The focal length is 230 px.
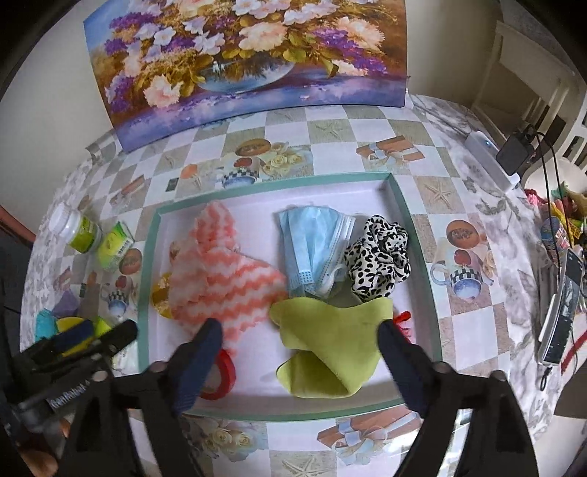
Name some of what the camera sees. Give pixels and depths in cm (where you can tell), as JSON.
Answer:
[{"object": "flower painting", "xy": [242, 62]}, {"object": "blue face mask", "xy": [312, 250], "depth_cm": 20.2}, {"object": "spotted scrunchie", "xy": [382, 253], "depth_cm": 19.4}, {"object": "green cloth", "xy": [330, 345], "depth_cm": 13.4}, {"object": "phone", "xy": [561, 308]}, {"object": "power strip", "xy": [488, 158]}]

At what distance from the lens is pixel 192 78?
266 millimetres

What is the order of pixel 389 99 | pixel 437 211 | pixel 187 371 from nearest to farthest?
pixel 187 371, pixel 437 211, pixel 389 99

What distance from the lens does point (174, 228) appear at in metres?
0.258

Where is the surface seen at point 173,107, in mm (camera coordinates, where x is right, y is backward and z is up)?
(-232, -304, 284)

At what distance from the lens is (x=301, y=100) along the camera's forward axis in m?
0.321

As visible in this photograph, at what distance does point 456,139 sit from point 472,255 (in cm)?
23.0

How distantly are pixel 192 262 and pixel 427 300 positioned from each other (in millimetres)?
207

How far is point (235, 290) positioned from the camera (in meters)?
0.191

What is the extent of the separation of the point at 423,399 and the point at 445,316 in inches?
6.96

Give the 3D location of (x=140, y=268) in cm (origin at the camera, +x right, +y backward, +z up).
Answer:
(-21.1, -25.0, -1.3)

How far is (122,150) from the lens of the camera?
14.77 inches

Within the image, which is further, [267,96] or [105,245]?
[267,96]

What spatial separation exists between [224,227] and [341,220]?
114mm

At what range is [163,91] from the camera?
27.4 cm

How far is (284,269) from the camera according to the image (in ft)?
0.745

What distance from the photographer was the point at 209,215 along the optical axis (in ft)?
0.598

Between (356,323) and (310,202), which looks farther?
(310,202)
